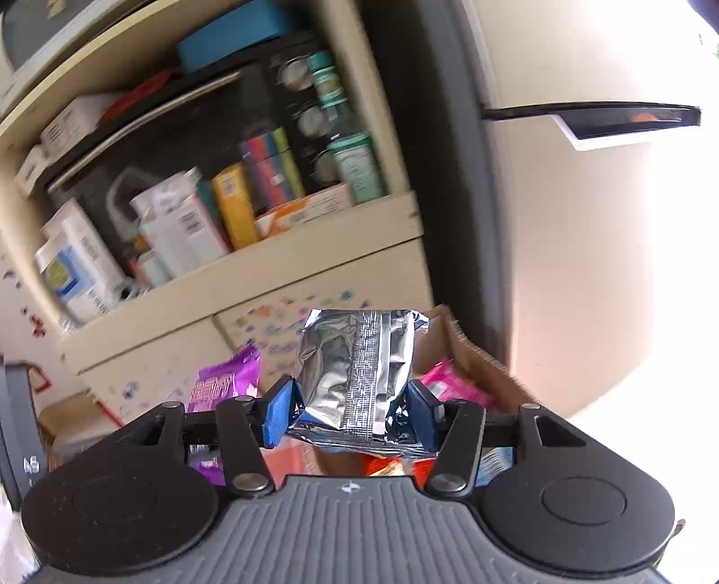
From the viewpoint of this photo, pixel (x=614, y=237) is 32 cm away.
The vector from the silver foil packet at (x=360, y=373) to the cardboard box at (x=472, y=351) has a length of 23 cm.
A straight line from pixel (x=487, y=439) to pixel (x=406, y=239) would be 32 cm long.
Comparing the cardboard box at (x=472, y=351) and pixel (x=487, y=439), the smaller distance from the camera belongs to pixel (x=487, y=439).
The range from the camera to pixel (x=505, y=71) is 21 cm.
